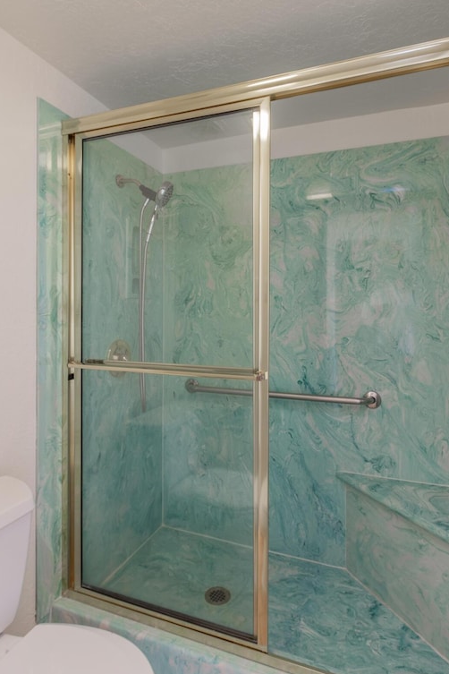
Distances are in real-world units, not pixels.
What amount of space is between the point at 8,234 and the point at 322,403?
1.59 m

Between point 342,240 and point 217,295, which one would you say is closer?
point 217,295

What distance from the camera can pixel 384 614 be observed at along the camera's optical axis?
1.70 meters

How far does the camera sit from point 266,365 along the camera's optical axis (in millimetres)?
1315

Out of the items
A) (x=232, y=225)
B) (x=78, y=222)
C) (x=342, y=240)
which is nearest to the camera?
(x=232, y=225)

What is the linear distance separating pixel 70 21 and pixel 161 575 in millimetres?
2001

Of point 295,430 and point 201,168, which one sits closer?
point 201,168

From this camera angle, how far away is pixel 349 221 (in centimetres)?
194

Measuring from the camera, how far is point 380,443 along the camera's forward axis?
1976 millimetres

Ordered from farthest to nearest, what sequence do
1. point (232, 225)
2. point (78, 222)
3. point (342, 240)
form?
point (342, 240) → point (78, 222) → point (232, 225)

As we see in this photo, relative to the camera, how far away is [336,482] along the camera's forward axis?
2050 millimetres

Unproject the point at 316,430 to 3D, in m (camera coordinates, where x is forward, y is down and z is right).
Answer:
(2.08, 0.48, 0.48)

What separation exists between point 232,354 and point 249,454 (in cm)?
34

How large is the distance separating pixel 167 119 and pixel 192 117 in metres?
0.10

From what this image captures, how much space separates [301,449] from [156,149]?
1592 millimetres

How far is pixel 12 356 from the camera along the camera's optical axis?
1.42 meters

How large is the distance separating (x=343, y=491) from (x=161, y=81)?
208 centimetres

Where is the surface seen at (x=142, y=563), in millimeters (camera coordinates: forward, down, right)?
(1657, 893, -323)

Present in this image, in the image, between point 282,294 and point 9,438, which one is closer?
point 9,438

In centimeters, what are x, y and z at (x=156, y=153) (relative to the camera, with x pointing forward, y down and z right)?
(143, -68, -25)

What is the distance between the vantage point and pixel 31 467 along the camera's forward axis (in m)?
1.53

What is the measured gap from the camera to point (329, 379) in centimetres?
204

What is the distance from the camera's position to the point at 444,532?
4.97ft
